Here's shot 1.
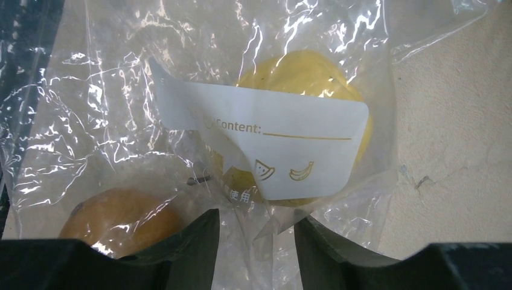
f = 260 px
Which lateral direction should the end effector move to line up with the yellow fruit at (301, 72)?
right

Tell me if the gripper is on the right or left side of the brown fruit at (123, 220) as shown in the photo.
right

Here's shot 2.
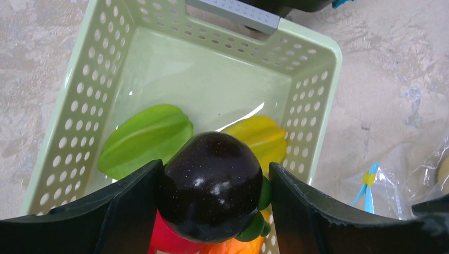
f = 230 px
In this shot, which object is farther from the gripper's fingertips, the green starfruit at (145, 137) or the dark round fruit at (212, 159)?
the green starfruit

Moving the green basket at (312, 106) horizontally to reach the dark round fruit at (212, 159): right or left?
left

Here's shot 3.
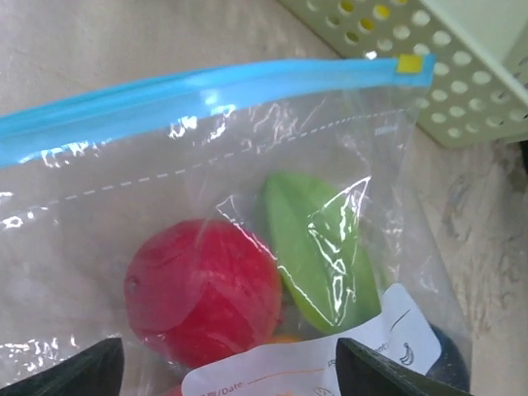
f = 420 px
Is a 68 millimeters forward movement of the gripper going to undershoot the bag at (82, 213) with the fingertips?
yes

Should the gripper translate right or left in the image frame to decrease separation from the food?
left

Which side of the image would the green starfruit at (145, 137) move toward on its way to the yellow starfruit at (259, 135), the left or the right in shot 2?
right

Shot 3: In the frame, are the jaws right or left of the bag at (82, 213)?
right

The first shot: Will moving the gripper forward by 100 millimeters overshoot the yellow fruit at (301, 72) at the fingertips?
yes

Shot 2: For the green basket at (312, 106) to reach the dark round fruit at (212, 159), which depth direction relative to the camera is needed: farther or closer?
closer

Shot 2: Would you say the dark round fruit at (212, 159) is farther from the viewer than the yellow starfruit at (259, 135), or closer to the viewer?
closer

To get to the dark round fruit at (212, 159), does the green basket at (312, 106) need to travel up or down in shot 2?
down

